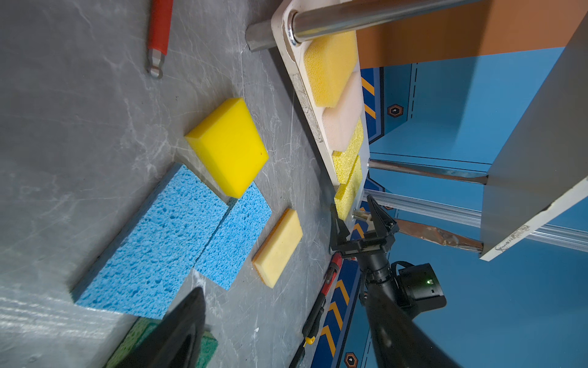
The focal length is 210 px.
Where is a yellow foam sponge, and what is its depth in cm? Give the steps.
Location: (225, 142)
Edges: (210, 114), (255, 176)
Apparent span = sqrt((255 - 210)**2 + (176 - 114)**2) = 77 px
Physical span ~ 8.4 cm
Distance = focal length * physical span / apparent span = 210 * 8.4 / 77 = 22.9 cm
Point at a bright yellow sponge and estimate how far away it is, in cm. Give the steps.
Location: (348, 189)
Edges: (337, 214), (360, 161)
Apparent span = sqrt((360 - 337)**2 + (214 - 161)**2) = 58 px
Physical span ~ 12.4 cm
Distance = focal length * physical span / apparent span = 210 * 12.4 / 58 = 44.9 cm
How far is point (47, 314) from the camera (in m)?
0.145
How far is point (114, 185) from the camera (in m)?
0.165
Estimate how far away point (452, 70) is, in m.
0.481
